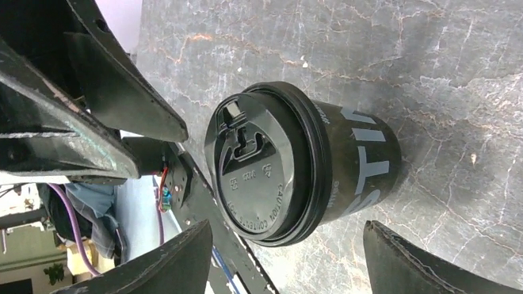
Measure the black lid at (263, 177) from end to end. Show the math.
Physical size ≈ 7.4 cm
Endpoints: (242, 93), (279, 235)
Apparent size = √((279 - 242)² + (235 - 93)²) = 147 px
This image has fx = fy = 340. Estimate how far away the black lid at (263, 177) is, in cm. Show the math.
Distance from the camera = focal length · physical size / apparent size = 340 · 7.4 / 147 = 17.1 cm
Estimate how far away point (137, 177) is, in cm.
17.9
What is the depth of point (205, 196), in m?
0.473
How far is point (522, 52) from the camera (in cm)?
17.1
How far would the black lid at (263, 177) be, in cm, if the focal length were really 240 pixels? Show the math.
Distance from the camera = focal length · physical size / apparent size = 240 · 7.4 / 147 = 12.1 cm
